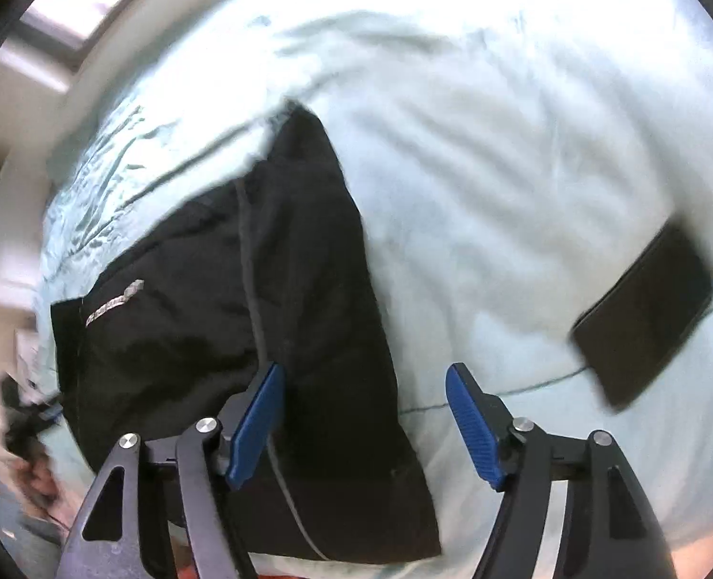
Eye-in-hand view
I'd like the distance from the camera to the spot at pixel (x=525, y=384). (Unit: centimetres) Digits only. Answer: 18.1
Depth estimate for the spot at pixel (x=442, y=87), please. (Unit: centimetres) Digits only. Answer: 21.9
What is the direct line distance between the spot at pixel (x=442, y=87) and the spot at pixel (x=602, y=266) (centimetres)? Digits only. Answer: 20.9
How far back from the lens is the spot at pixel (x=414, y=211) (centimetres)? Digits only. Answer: 22.8
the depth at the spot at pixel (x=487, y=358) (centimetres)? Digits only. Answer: 19.6
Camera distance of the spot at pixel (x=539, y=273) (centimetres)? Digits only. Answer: 18.7
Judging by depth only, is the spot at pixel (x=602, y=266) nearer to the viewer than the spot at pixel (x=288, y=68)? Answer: yes
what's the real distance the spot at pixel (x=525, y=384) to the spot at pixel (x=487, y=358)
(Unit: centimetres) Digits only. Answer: 3.6
